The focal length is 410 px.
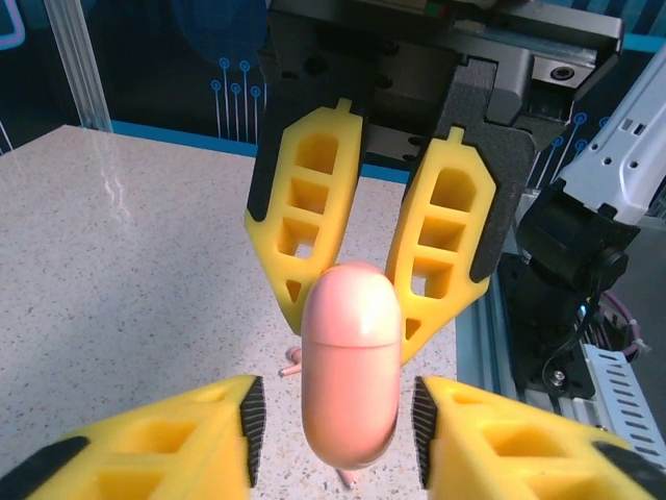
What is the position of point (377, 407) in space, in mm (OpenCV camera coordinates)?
(9, 32, 81)

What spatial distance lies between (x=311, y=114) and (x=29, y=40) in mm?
778

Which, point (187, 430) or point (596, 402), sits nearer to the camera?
point (187, 430)

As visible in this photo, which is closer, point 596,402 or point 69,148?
point 596,402

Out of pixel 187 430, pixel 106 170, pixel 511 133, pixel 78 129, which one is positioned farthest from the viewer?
pixel 78 129

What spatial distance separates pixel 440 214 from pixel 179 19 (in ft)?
2.34

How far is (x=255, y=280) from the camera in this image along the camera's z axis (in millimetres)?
456

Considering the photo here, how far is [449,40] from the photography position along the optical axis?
0.10 meters

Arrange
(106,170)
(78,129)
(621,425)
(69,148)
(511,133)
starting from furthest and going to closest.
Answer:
(78,129) > (69,148) > (106,170) > (621,425) > (511,133)

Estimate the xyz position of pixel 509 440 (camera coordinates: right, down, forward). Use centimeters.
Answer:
(3.0, 3.2, 6.7)

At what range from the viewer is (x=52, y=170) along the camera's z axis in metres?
0.61

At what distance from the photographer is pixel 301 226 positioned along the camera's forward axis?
114 millimetres

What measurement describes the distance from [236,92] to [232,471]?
0.72 m

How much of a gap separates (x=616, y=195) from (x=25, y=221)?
2.100ft

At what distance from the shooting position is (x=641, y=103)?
1.005ft

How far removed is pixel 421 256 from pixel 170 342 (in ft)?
1.10

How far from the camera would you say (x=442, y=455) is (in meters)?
0.07

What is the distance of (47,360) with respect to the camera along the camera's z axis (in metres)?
0.35

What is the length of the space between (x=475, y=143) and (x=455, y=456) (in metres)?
0.07

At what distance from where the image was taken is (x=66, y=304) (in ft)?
1.33

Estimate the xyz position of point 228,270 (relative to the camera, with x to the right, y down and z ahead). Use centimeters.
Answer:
(-12.0, 2.4, 46.4)

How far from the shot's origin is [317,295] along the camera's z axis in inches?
3.42
